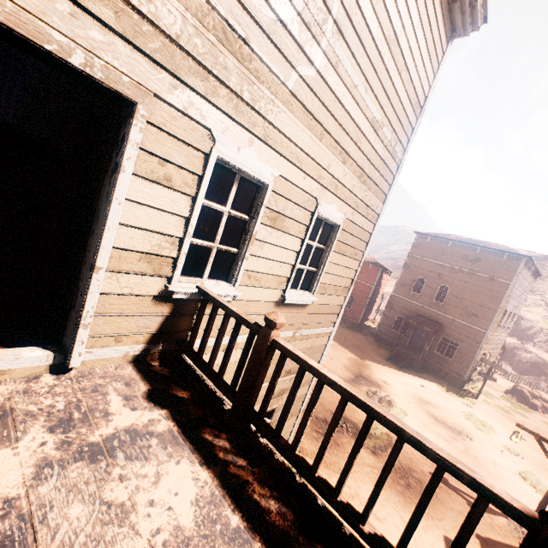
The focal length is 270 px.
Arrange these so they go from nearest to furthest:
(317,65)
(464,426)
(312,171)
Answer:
(317,65) < (312,171) < (464,426)

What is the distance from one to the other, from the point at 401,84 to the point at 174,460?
6170 millimetres

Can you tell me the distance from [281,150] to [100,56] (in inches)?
75.9

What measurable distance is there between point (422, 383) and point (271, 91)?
2265cm

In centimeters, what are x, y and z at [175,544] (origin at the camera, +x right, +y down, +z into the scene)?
(-54, 147, 149)

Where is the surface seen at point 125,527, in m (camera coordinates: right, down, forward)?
(-0.81, 1.38, 1.49)

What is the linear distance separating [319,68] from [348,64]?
1.99 feet

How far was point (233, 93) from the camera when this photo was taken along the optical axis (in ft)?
8.70

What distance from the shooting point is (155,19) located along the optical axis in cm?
201

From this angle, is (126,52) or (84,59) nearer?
(84,59)

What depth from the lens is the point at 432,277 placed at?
24031 millimetres

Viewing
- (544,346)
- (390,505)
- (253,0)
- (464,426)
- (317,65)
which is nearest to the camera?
(253,0)

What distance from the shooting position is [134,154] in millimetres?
2117

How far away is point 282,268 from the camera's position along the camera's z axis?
4.19 metres

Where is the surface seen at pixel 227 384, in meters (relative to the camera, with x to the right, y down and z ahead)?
(-0.46, 1.09, 2.70)

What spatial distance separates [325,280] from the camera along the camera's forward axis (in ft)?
17.3

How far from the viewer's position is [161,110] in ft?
7.39

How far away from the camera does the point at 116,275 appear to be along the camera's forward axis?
8.09 feet

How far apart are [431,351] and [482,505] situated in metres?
25.5

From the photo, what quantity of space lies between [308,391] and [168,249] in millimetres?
5300

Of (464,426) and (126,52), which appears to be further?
(464,426)

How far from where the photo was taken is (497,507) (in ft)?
4.43
